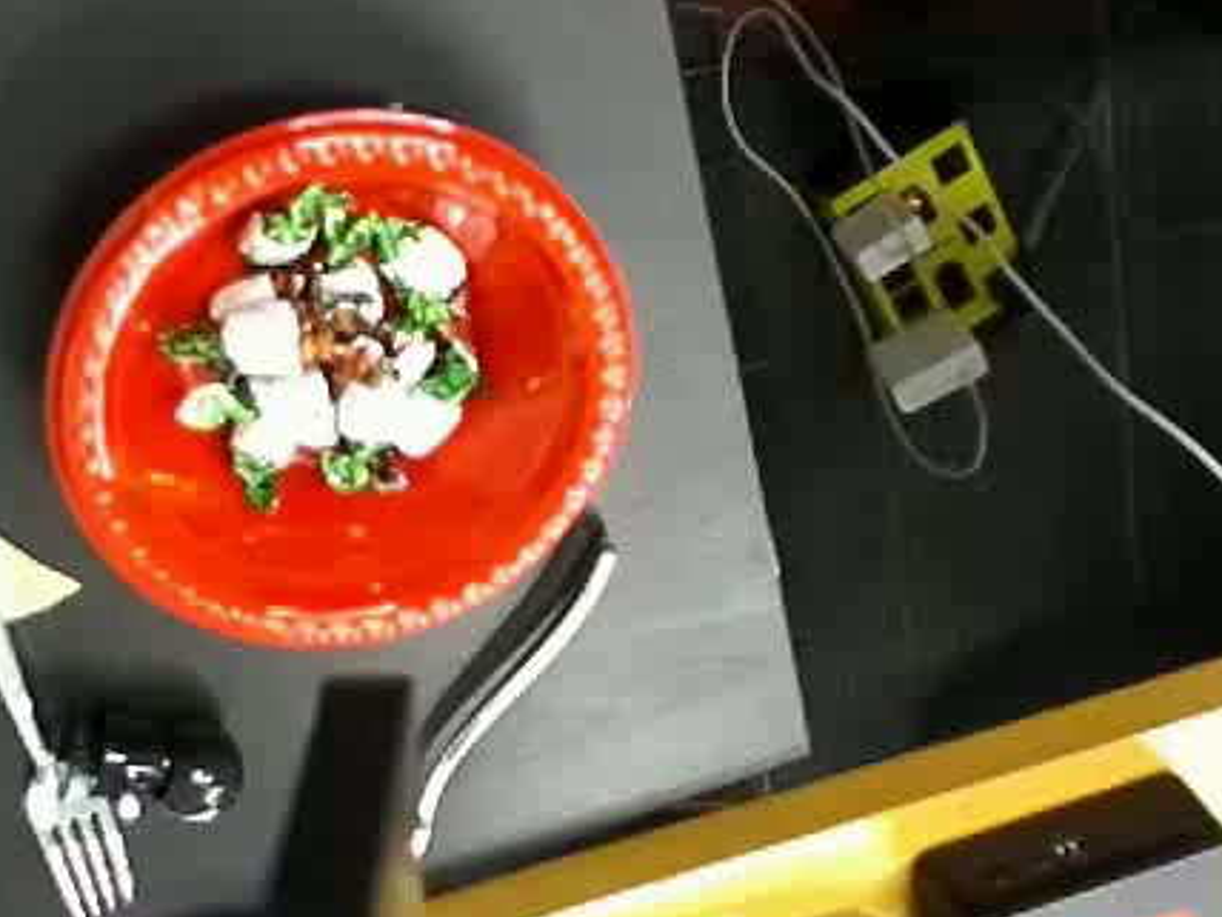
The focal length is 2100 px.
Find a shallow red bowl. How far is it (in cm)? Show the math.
Location: (364, 567)
Opposite edges: (131, 588), (547, 172)
Span in the image = √((547 - 131)² + (588 - 172)²) = 588 px
Real span ≈ 18.1 cm
Depth = focal length · real span / span in the image = 2100 · 18.1 / 588 = 64.6 cm
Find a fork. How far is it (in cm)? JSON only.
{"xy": [35, 744], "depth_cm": 72.2}
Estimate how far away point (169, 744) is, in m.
0.722
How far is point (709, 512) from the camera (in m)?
0.767
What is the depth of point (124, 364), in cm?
63.3
